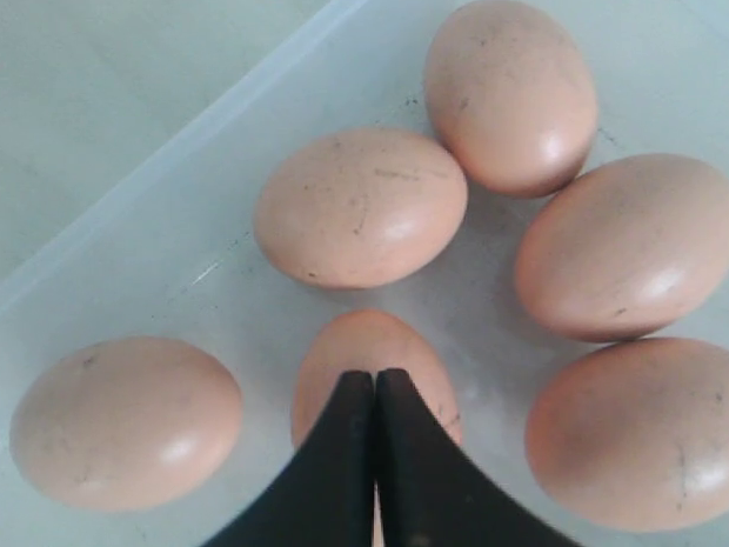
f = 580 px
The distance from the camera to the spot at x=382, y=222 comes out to 13.5 cm.
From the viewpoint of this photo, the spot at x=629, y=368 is 13.0 cm away.
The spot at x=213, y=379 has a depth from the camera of 14.0 cm.
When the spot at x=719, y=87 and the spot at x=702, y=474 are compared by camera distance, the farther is the spot at x=719, y=87.
